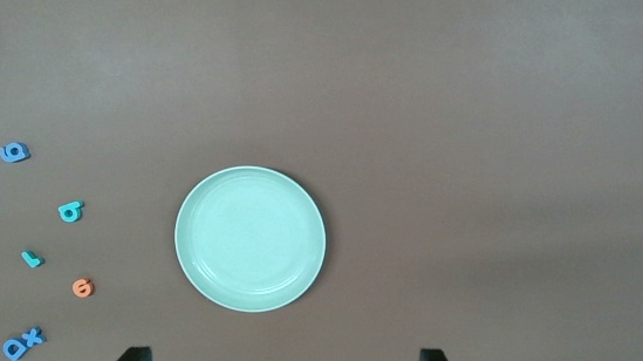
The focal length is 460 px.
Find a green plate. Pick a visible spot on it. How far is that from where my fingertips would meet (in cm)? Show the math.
Where the fingertips would meet: pixel (290, 359), depth ≈ 16.4 cm
Green plate: pixel (251, 240), depth ≈ 61.3 cm
Ahead = object depth - fingertip depth = 61.3 - 16.4 = 44.9 cm
Right of the fingertips ≈ -8.2 cm
Down from the fingertips ≈ 0.3 cm
Total distance = sqrt(ahead^2 + right^2 + down^2) = sqrt(44.9^2 + (-8.2)^2 + 0.3^2) = 45.6 cm
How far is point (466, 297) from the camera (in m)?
0.620
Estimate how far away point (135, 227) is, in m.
0.622
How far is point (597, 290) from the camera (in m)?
0.612
